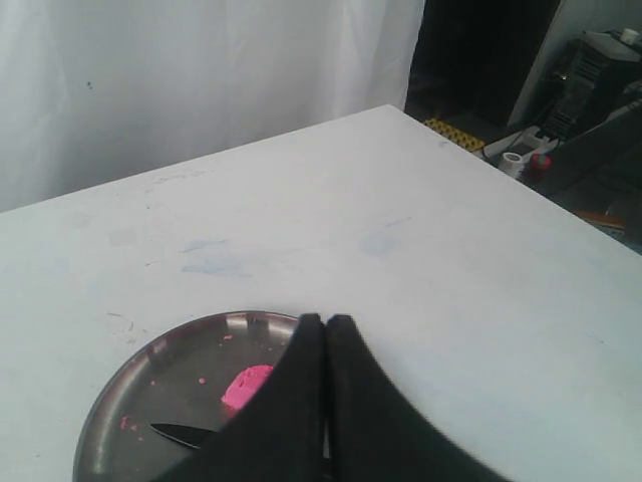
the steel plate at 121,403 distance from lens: 425 millimetres
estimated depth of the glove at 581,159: no glove in view
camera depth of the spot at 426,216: 708 millimetres
